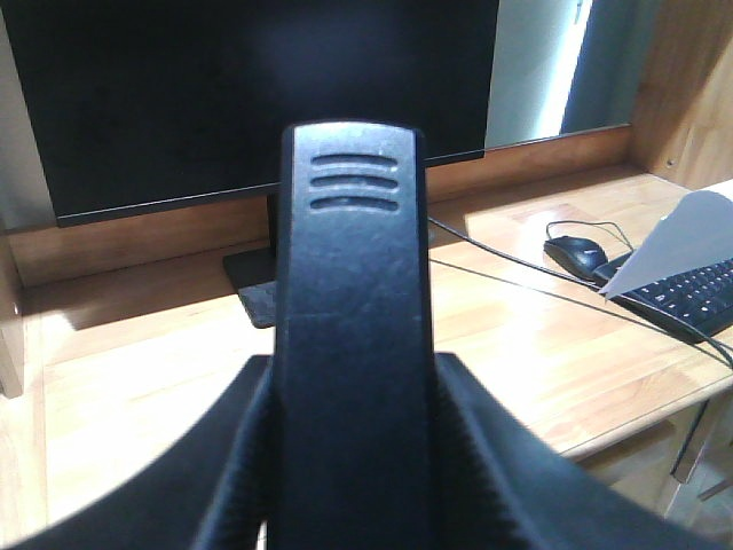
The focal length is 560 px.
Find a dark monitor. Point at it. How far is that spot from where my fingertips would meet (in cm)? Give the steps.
Where the fingertips would meet: at (353, 392), depth ≈ 12.0 cm
Dark monitor: at (229, 92), depth ≈ 61.1 cm
Ahead = object depth − fingertip depth = 61.1 − 12.0 = 49.1 cm
Right of the fingertips ≈ -13.2 cm
Down from the fingertips ≈ -20.1 cm
Total distance = √(ahead² + right² + down²) = √(49.1² + (-13.2)² + (-20.1)²) = 54.7 cm
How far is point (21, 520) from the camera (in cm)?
46.1
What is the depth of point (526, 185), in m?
1.012
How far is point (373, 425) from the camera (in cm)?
8.9
